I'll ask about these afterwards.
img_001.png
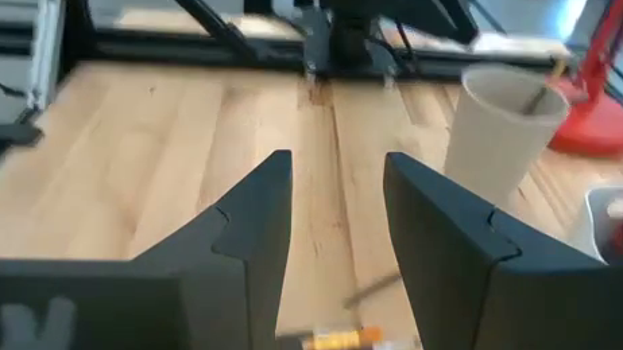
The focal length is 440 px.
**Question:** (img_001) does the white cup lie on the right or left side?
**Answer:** Right

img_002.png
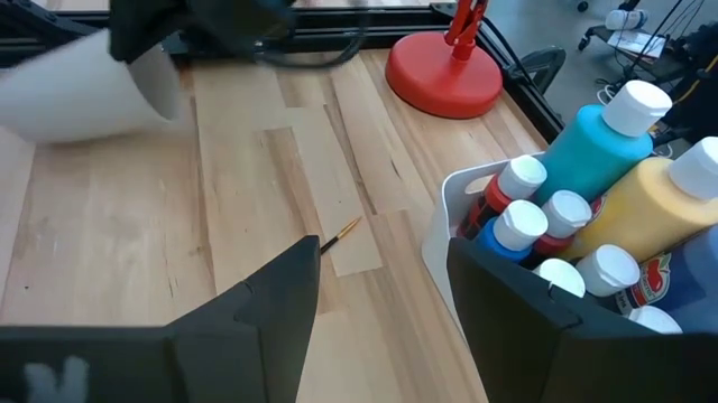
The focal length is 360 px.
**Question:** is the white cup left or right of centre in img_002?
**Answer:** Left

